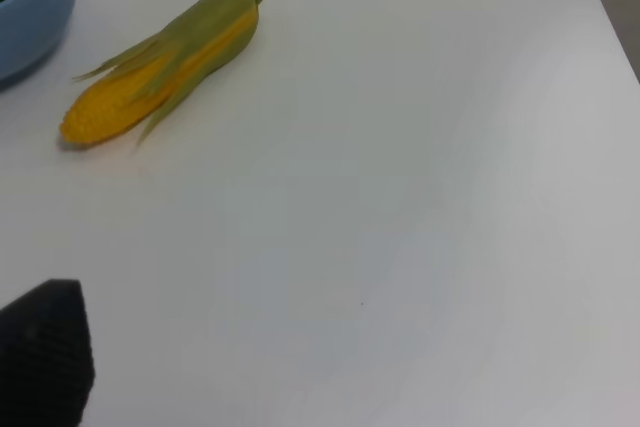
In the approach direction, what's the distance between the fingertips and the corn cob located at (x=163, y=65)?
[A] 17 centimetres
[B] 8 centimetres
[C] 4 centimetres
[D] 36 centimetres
D
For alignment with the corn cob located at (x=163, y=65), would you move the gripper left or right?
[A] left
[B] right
A
